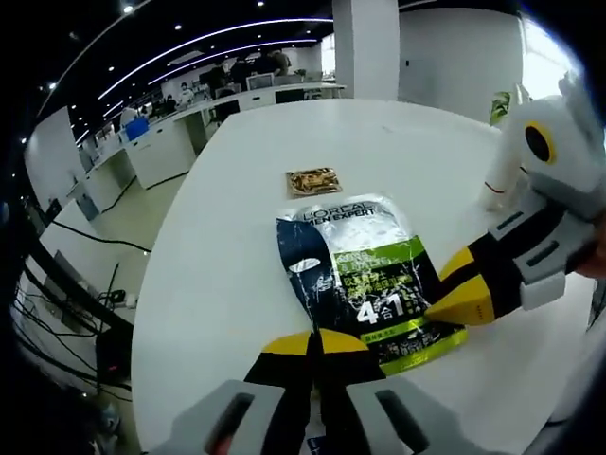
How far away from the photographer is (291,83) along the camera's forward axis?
2.25 meters

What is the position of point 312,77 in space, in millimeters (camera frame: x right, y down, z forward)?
(17, -2594, 2439)

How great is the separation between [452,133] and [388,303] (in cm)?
60.5

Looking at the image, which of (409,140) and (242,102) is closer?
(409,140)

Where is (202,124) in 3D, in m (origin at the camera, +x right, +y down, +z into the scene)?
(-1.491, -1.552, 2.091)

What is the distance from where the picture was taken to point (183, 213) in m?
0.22

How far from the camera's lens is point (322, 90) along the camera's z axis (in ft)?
6.82

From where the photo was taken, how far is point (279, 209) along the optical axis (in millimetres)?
205

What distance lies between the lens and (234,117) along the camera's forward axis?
64.5 centimetres

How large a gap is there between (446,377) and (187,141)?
2.62 m

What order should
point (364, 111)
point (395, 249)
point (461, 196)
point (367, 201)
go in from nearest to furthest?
point (395, 249) < point (367, 201) < point (461, 196) < point (364, 111)

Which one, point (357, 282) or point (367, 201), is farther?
point (367, 201)

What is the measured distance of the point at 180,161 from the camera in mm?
1804

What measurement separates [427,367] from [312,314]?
86mm

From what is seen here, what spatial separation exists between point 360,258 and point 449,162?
29.5cm

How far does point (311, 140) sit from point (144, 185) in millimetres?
2597

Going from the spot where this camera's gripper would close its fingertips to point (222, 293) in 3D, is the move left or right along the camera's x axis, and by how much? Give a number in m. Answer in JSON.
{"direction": "left", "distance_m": 0.068}

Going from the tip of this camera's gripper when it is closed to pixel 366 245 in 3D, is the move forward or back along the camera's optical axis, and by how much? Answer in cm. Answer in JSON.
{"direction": "forward", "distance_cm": 2.2}

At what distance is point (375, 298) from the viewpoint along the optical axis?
121mm

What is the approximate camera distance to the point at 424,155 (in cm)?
29.2

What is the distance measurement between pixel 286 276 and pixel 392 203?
0.12 m

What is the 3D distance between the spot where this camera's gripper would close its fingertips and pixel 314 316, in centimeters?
0.8

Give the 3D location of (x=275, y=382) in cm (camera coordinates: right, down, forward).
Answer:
(-1.4, 5.6, 6.3)

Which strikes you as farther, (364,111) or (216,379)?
(364,111)

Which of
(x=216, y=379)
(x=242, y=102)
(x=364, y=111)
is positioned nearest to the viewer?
(x=216, y=379)

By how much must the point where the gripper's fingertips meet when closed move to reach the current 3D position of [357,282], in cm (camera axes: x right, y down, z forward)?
(3.3, -2.2, 0.4)

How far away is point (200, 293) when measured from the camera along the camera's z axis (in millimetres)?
141
